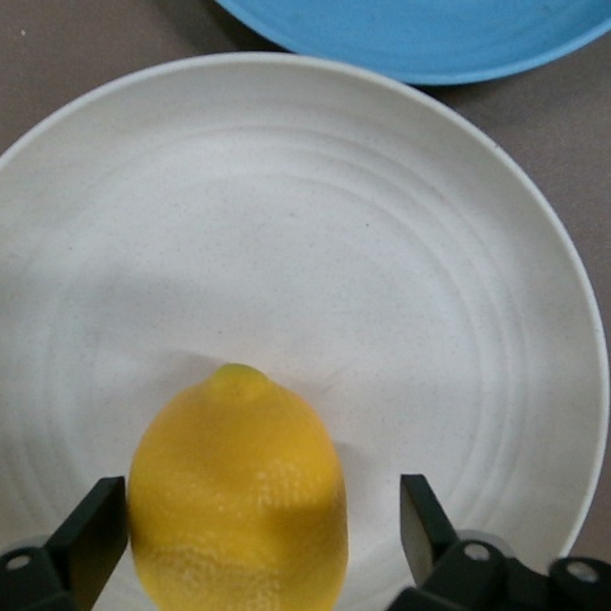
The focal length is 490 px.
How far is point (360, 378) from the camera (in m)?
0.182
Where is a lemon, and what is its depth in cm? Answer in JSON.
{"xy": [237, 497], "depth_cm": 13.1}
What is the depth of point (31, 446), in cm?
17.8
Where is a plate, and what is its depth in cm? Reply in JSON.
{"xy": [285, 215], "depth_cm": 17.3}
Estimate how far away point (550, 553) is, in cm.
16.2
